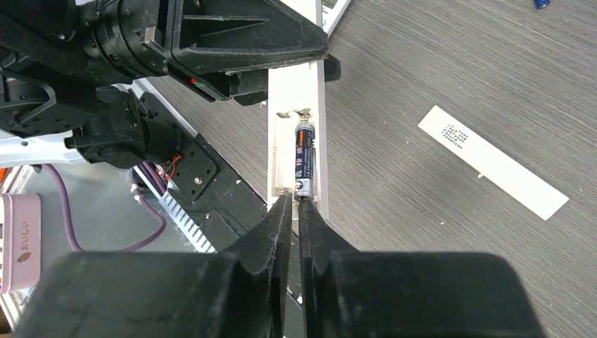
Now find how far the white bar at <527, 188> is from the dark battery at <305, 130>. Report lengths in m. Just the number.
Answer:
0.262
